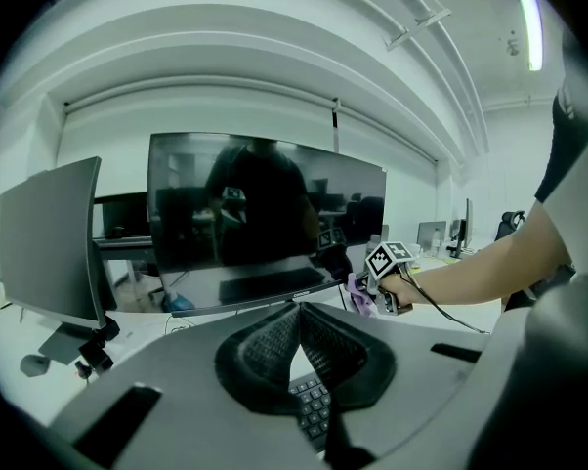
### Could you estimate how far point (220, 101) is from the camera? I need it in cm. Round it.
54 cm.

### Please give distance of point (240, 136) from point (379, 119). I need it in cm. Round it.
121 cm.

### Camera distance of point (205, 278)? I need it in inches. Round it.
11 in.

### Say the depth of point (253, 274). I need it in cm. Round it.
31 cm.

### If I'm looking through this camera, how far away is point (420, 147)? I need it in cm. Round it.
113 cm.

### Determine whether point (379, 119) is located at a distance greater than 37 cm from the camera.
Yep.

